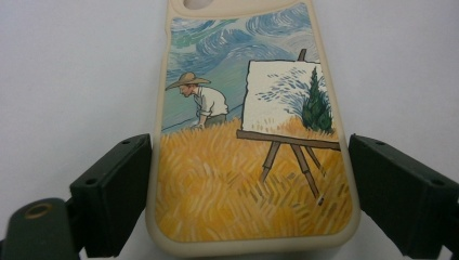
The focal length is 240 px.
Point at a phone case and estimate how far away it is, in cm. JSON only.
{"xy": [252, 192], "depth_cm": 8.0}
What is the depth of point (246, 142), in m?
0.087
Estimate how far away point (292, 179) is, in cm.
8.1
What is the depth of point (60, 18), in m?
0.145
